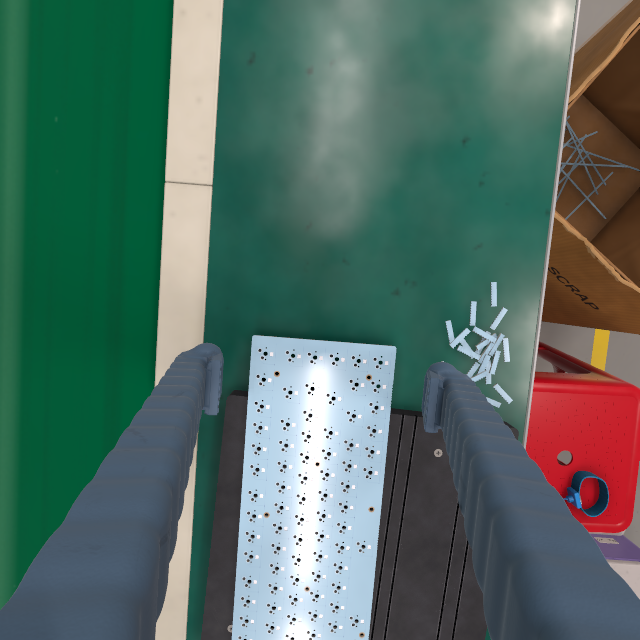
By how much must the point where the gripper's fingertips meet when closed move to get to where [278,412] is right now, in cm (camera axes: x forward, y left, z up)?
(4.0, 3.9, -3.2)

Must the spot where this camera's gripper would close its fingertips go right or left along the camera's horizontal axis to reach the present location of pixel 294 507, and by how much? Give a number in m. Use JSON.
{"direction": "left", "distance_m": 0.025}

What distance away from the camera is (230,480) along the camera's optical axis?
347 millimetres

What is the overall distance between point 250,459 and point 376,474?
0.112 meters

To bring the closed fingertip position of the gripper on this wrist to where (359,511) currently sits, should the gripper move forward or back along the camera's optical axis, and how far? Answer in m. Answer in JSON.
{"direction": "forward", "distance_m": 0.048}

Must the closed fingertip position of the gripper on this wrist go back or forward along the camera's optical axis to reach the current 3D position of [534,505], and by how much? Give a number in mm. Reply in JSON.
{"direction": "back", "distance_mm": 191}

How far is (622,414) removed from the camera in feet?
2.183

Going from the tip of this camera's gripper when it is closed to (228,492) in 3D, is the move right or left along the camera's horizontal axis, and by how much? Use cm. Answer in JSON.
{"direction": "left", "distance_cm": 8.4}

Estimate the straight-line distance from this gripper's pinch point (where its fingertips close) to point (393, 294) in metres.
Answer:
0.112

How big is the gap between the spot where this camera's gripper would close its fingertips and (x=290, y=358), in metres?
0.049

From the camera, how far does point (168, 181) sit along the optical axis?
1.132 ft

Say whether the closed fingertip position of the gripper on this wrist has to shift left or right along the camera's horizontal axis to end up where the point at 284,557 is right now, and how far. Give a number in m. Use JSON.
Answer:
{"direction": "left", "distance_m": 0.034}

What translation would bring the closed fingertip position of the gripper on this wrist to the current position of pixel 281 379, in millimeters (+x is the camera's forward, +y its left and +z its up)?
(38, 36, -3)

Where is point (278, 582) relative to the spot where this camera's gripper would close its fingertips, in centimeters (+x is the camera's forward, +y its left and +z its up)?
(5.2, 4.0, -18.8)

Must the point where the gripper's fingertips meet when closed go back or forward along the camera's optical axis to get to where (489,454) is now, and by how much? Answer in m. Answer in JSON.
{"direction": "back", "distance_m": 0.158}

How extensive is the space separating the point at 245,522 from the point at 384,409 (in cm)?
16.0

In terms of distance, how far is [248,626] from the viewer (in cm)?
35.4

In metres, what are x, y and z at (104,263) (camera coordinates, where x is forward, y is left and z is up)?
(0.357, 0.198, 0.052)

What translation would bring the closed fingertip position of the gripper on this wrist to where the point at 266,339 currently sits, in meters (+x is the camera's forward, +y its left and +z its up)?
(0.035, 0.048, 0.032)

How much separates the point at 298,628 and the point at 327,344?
0.263m
